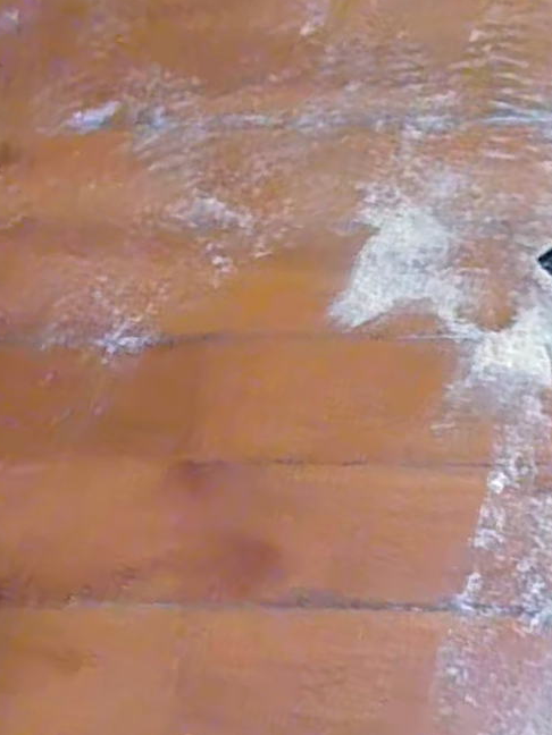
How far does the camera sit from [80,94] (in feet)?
2.212

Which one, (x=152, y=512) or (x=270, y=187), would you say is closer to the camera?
(x=152, y=512)

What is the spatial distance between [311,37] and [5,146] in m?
0.251

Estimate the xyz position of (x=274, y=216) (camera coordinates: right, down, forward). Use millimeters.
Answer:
(0, -111, 621)

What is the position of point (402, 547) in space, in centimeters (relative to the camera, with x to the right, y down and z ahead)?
(8.1, 11.4, 53.0)

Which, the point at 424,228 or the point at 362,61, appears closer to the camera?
the point at 424,228

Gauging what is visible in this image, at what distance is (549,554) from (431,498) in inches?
3.17

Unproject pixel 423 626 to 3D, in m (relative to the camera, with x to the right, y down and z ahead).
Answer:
(0.091, 0.159, 0.510)

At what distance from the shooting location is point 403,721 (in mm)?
494

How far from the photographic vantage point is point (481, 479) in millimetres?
531

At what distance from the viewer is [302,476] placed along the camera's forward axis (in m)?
0.558

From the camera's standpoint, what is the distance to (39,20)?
0.710 meters

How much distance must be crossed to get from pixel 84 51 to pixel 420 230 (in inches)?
12.24

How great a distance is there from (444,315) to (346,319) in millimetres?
67

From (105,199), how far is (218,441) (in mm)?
207

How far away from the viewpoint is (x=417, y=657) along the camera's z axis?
1.655 ft

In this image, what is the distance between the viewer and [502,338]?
22.19 inches

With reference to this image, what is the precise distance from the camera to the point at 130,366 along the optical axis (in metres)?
0.595

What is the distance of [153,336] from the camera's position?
0.598m

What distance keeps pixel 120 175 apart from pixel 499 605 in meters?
0.407

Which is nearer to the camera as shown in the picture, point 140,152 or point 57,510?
point 57,510
